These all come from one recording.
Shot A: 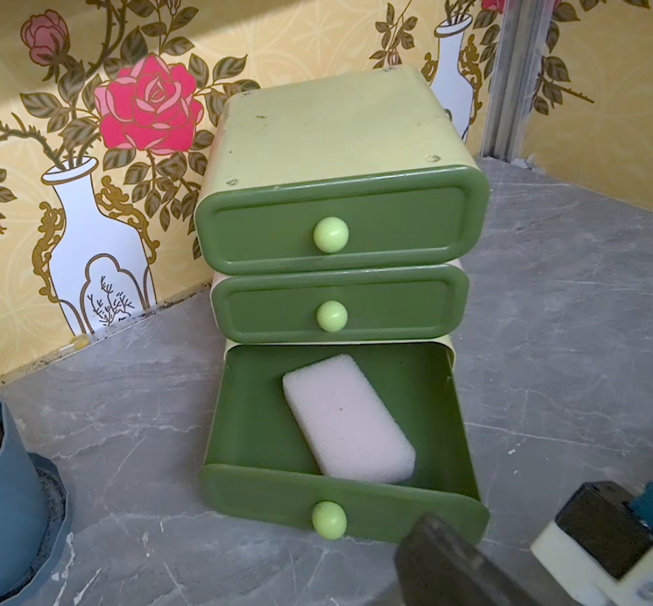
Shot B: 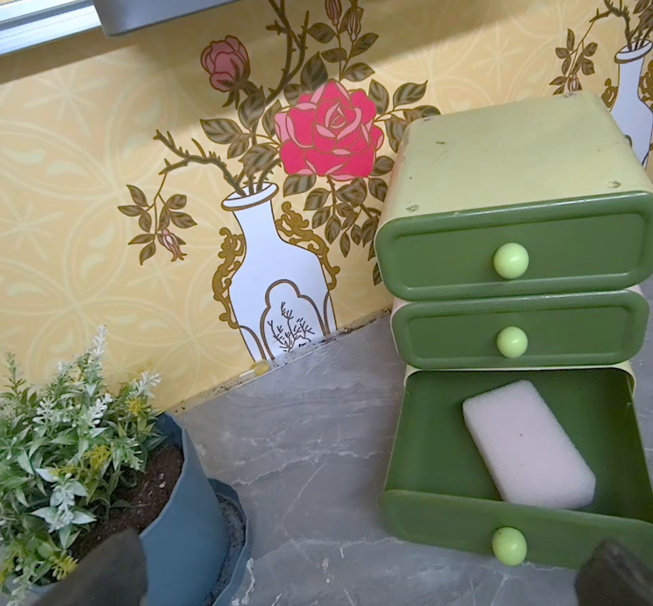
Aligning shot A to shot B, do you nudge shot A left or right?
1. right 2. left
1.

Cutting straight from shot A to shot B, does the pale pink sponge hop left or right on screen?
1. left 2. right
2.

